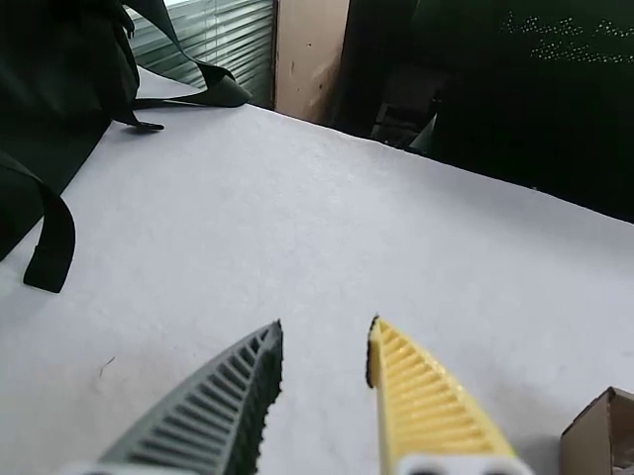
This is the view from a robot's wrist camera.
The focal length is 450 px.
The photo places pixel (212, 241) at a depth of 34cm.
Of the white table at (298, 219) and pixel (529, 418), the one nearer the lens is pixel (529, 418).
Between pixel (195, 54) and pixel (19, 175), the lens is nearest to pixel (19, 175).
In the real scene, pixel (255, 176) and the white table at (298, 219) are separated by 7cm, point to point.
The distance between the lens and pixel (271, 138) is 47cm.
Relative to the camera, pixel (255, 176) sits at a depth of 41cm.
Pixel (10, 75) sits 33cm from the camera.
